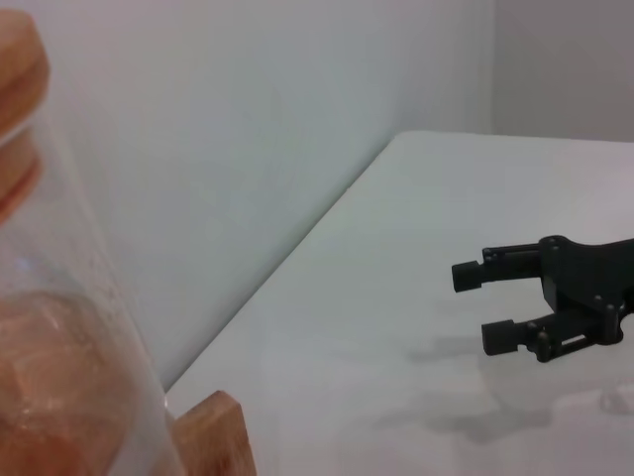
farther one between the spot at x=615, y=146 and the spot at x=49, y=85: the spot at x=615, y=146
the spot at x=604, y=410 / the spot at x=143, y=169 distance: 13.3 inches
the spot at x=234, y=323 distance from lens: 19.7 inches
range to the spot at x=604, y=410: 15.3 inches
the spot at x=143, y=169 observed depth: 15.9 inches
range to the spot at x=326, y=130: 24.3 inches
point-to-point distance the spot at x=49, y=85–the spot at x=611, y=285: 12.7 inches
